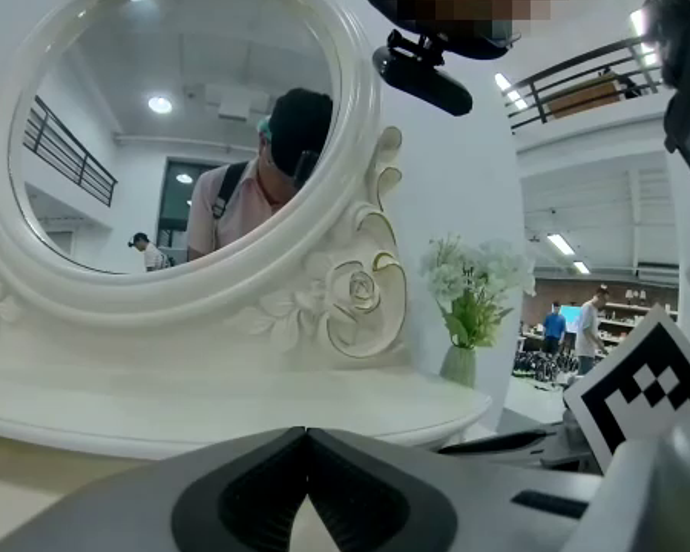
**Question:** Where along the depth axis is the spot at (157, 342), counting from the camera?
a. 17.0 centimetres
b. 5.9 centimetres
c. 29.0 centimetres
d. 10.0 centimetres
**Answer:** a. 17.0 centimetres

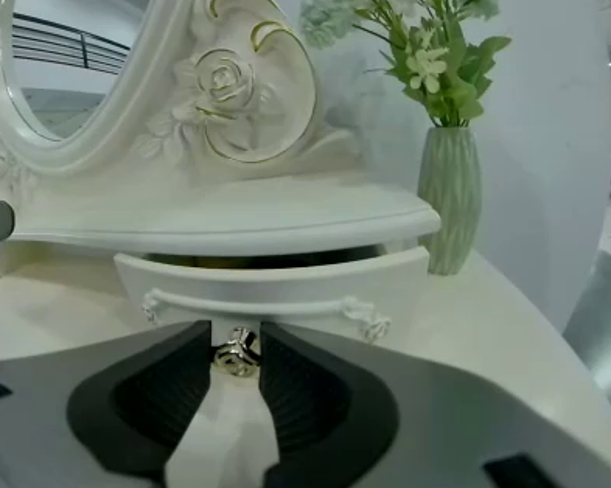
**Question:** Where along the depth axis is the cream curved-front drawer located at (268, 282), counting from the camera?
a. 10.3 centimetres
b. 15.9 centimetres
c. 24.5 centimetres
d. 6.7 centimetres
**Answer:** a. 10.3 centimetres

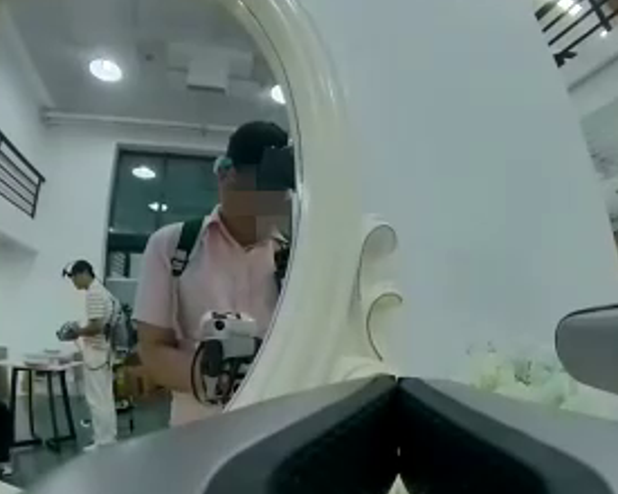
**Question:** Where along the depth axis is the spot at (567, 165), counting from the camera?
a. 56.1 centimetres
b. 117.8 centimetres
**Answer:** a. 56.1 centimetres

